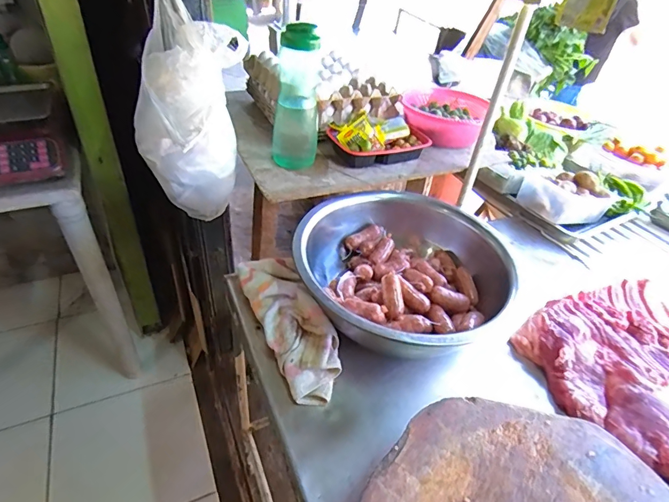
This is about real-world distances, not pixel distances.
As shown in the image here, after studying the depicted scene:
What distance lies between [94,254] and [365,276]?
72.6 centimetres

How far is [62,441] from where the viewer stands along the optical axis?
3.750 ft

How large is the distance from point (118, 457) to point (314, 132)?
3.319ft

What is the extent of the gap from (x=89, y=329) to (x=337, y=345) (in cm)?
111.6

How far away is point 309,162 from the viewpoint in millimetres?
845

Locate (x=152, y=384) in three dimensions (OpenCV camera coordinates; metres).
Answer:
(-0.557, 0.408, 1.272)

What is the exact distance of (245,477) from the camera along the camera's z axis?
1.18 meters

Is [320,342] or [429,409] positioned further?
[320,342]

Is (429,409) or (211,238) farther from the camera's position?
(211,238)

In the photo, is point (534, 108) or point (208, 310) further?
point (534, 108)

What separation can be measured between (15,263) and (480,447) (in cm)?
157.1

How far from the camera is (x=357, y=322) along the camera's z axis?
0.58 m

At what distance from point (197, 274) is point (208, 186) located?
0.42m

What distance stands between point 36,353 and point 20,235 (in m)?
0.39

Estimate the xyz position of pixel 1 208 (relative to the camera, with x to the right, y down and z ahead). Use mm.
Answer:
(-666, -86, 832)

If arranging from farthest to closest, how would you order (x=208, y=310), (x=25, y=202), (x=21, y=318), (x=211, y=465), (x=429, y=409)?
(x=21, y=318), (x=208, y=310), (x=211, y=465), (x=25, y=202), (x=429, y=409)

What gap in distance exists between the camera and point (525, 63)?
1370 millimetres

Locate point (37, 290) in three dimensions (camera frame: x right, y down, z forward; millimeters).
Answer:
(-1050, 139, 1465)

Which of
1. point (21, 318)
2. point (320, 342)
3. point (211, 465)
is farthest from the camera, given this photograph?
point (21, 318)

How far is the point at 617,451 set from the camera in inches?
19.12

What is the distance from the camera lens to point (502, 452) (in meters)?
0.47

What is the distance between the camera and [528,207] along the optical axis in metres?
1.02

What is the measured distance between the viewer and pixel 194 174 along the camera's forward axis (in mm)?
791
